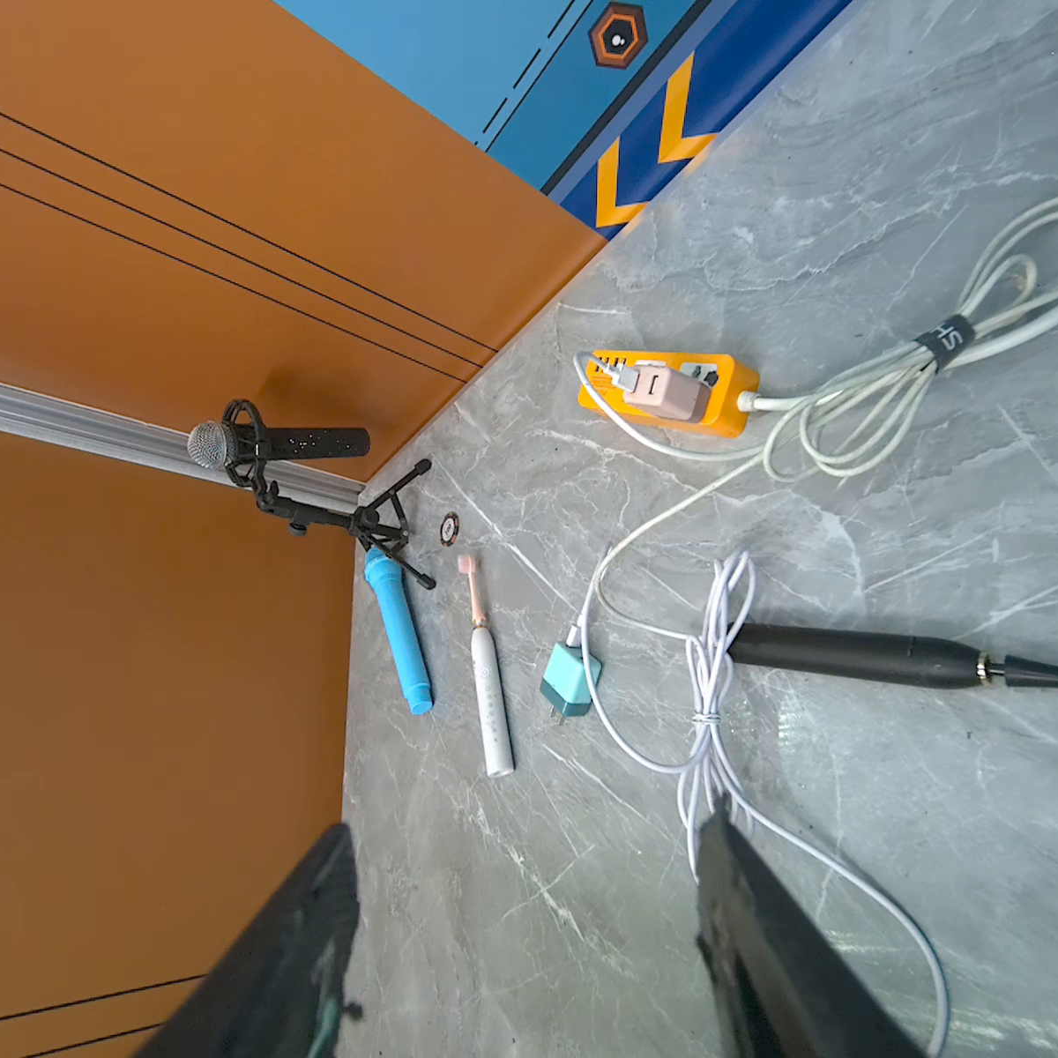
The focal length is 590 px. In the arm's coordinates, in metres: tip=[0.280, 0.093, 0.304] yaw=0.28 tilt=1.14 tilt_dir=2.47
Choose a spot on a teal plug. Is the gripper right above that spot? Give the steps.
Teal plug: pixel (568, 696)
Spot straight below the gripper: (1046, 800)
Offset right in the image ≈ -0.282 m
Offset up in the image ≈ 0.058 m
Image right, in the arm's axes = (cos(yaw), sin(yaw)) = (cos(0.28), sin(0.28)) = (0.961, 0.276)
Image up, in the arm's axes = (-sin(yaw), cos(yaw)) = (-0.276, 0.961)
Move = offset right × image right + offset up × image up = -0.282 × (0.961, 0.276) + 0.058 × (-0.276, 0.961) = (-0.287, -0.022) m
Goal = tip + move = (0.280, 0.093) + (-0.287, -0.022) = (-0.007, 0.071) m
Length of the move = √((-0.287)² + (-0.022)²) = 0.288 m
Lined up (within 0.02 m)? 0.288 ≥ 0.02, so no
